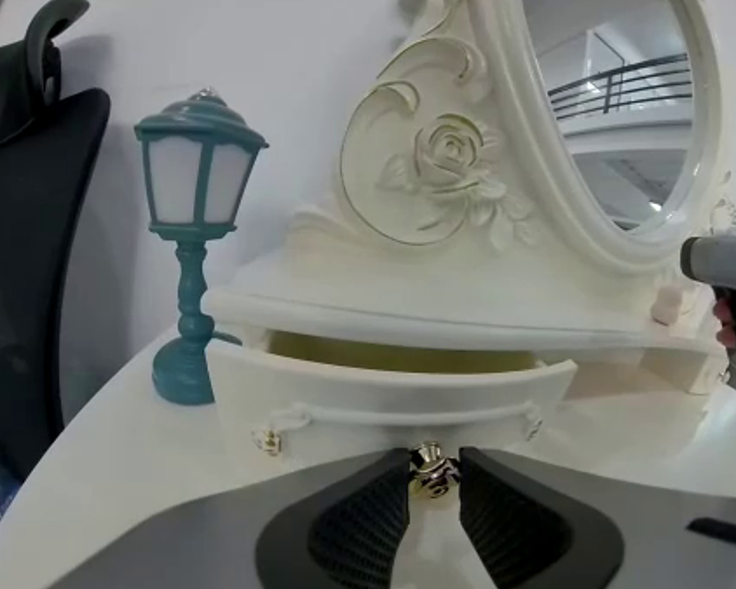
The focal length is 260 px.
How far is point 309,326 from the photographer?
4.07 inches

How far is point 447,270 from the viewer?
0.773 feet

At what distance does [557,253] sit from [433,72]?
0.711 ft

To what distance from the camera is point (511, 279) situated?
242 mm

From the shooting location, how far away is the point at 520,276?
24.2 cm

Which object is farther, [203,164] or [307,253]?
[307,253]

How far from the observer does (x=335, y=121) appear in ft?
0.625

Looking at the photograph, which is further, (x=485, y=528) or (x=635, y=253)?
(x=635, y=253)

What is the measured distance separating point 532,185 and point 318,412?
0.258 m

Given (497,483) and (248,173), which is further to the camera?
(248,173)

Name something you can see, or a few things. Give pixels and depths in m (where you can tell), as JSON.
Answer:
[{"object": "small drawer", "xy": [396, 391]}, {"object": "gold drawer knob", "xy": [431, 474], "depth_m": 0.093}]

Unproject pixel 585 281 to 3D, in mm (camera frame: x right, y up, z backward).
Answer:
(257, 21, -247)

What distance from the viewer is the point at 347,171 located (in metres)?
0.202

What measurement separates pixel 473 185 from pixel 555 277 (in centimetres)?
14.6

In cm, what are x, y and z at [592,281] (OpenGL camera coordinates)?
(27.0, 2.1, -24.8)

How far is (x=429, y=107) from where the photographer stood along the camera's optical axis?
0.630 ft

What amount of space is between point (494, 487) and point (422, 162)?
0.680 ft

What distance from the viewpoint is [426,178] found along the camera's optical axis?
0.648 ft
